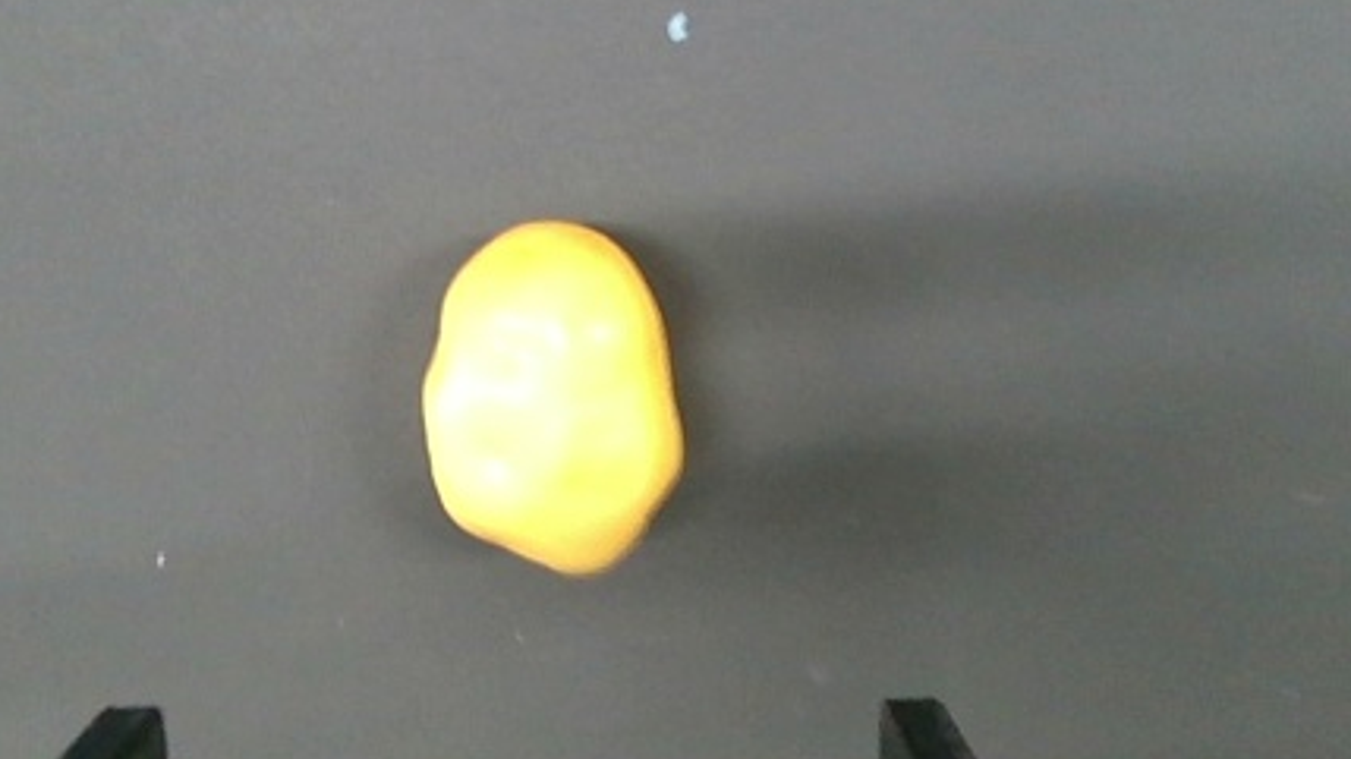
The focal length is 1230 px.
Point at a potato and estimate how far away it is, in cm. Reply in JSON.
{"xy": [555, 392], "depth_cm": 30.4}
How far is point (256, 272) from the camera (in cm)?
34.8
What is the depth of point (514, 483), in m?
0.31
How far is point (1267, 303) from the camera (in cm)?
35.1
